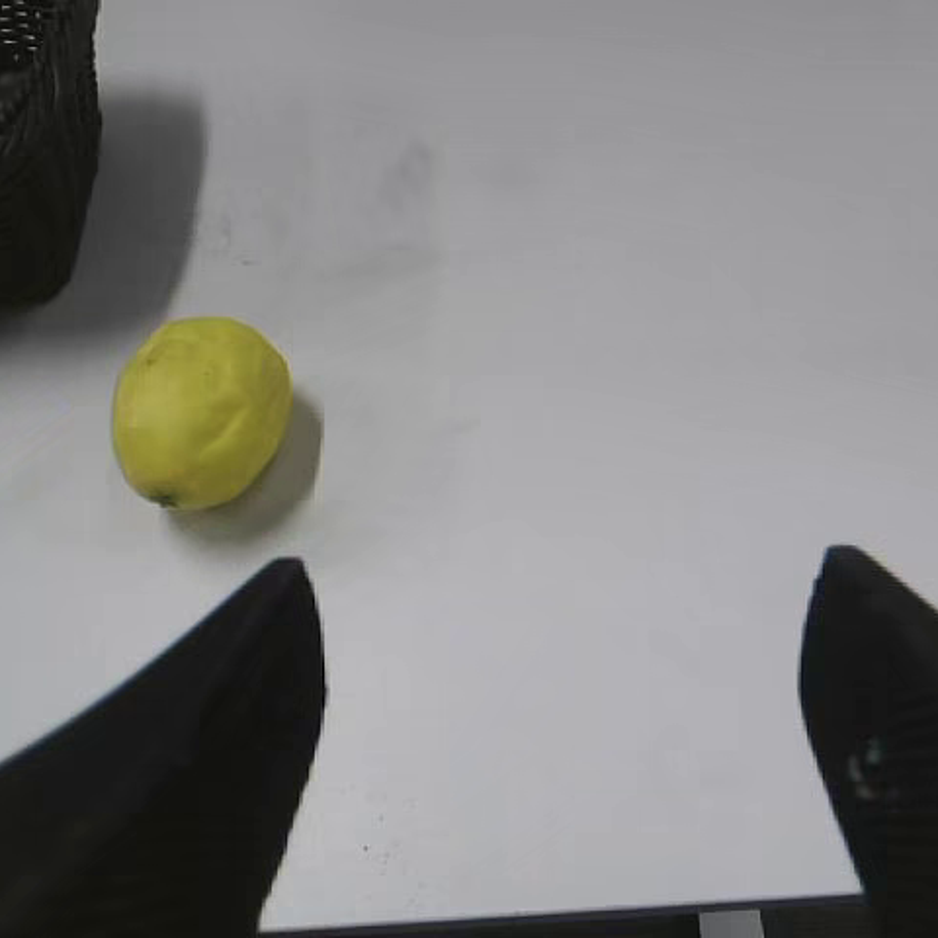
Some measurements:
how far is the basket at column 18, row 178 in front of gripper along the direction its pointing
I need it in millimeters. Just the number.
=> 300
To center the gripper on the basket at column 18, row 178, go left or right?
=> left
